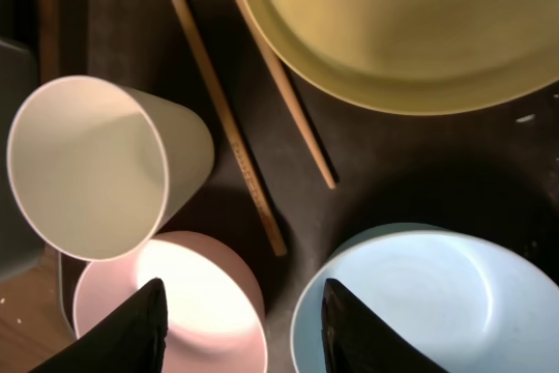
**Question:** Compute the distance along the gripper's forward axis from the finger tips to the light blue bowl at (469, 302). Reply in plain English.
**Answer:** Only counting the approach direction, the light blue bowl at (469, 302) is forward of the fingertip plane by 6.8 centimeters.

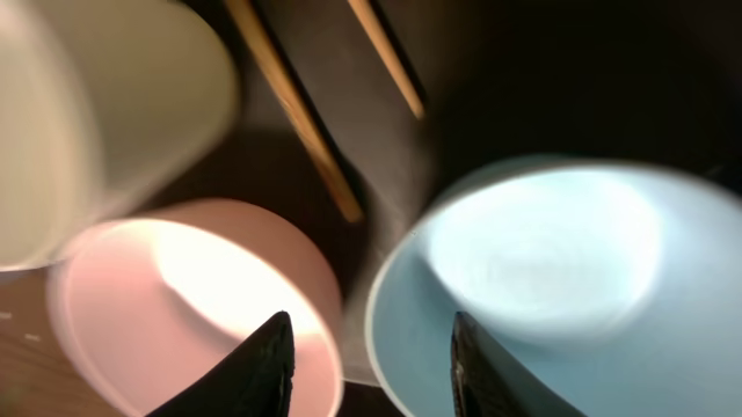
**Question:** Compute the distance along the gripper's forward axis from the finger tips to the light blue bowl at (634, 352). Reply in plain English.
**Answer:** Only counting the approach direction, the light blue bowl at (634, 352) is forward of the fingertip plane by 3.9 centimeters.

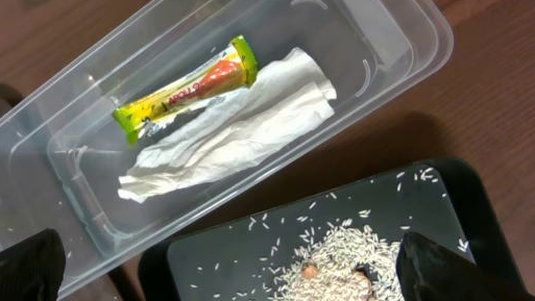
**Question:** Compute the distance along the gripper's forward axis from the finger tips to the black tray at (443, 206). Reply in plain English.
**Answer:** Only counting the approach direction, the black tray at (443, 206) is forward of the fingertip plane by 15.1 centimeters.

